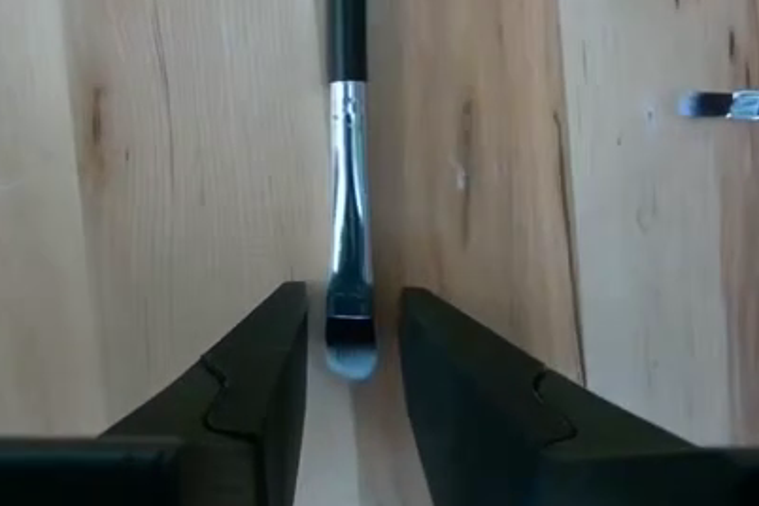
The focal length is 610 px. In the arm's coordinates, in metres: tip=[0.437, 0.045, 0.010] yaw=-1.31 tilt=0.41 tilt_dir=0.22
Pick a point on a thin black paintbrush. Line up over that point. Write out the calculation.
Thin black paintbrush: at (348, 291)
Spot straight below the gripper: (356, 324)
Error right in the picture ≈ -0.002 m
Error up in the picture ≈ 0.007 m
Picture right, in the arm's axes = (cos(yaw), sin(yaw)) = (cos(-1.31), sin(-1.31)) = (0.258, -0.966)
Picture up, in the arm's axes = (-sin(yaw), cos(yaw)) = (0.966, 0.258)
Move = error right × picture right + error up × picture up = -0.002 × (0.258, -0.966) + 0.007 × (0.966, 0.258) = (0.006, 0.004) m
Target = tip + move = (0.437, 0.045) + (0.006, 0.004) = (0.443, 0.049) m
Length of the move = √(0.006² + 0.004²) = 0.007 m
Lined up already (within 0.02 m)? 0.007 < 0.02, so yes
